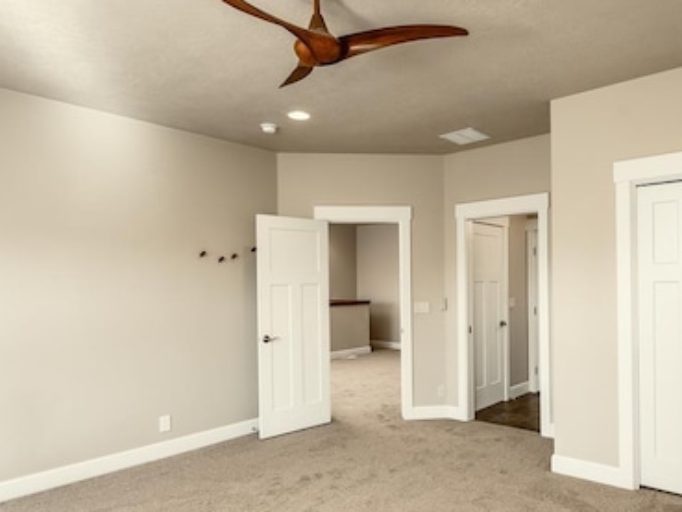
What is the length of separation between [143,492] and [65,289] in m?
1.55

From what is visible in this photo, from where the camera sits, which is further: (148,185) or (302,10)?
(148,185)

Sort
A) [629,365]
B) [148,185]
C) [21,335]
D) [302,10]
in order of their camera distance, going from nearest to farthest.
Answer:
[302,10], [629,365], [21,335], [148,185]

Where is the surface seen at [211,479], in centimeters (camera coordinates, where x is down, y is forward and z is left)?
(162, 366, 91)

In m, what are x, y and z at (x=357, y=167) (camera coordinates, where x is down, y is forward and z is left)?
(-0.89, 5.20, -0.21)

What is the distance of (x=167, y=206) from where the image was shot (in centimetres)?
445

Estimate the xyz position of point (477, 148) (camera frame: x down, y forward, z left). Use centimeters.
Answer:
(-106, 493, -139)

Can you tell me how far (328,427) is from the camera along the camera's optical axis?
4845 millimetres

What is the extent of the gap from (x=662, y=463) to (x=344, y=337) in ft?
23.6

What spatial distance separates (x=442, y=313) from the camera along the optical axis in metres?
5.10

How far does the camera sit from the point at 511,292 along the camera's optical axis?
578 centimetres

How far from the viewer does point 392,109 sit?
152 inches

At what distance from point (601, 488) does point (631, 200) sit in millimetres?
1937

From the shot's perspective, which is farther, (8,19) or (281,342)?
(281,342)

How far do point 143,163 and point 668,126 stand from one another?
3.87 metres

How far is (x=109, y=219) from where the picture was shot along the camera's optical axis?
13.6ft

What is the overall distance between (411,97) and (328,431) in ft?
10.1

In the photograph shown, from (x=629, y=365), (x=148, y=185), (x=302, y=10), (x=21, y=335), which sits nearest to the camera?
(x=302, y=10)

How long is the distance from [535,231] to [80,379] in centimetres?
505

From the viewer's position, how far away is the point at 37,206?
12.5 ft

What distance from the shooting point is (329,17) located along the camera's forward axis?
2.59 meters

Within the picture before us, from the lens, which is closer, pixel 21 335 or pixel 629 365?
pixel 629 365

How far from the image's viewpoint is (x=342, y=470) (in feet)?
12.0
